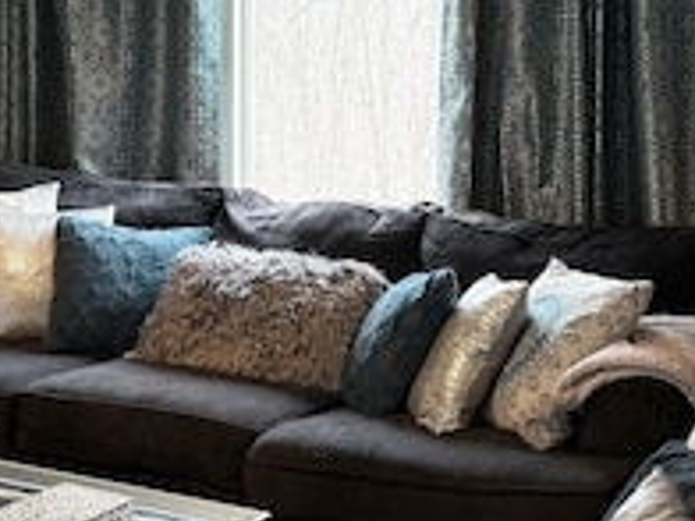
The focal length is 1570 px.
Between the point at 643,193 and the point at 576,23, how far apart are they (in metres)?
0.51

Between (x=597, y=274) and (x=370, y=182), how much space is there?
1130 millimetres

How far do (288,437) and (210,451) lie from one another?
0.75 feet

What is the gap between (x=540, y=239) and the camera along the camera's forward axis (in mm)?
4193

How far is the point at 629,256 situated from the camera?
159 inches

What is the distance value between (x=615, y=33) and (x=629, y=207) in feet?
1.60

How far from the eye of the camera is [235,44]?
5127 millimetres

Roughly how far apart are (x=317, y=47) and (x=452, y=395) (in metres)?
1.66

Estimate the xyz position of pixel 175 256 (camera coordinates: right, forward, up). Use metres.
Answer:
(-0.49, 4.55, 0.01)

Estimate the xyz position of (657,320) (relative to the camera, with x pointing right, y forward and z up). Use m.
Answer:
(0.75, 3.80, -0.14)

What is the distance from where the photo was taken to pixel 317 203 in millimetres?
4677

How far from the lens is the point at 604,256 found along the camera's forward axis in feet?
13.3

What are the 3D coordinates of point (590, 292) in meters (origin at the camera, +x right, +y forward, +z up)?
(0.58, 3.74, -0.07)

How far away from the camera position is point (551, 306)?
12.4 ft

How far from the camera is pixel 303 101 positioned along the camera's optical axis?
505 cm

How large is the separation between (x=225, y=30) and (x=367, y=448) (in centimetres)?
197

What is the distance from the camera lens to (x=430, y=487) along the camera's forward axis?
349 cm

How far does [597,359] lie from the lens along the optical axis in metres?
3.55
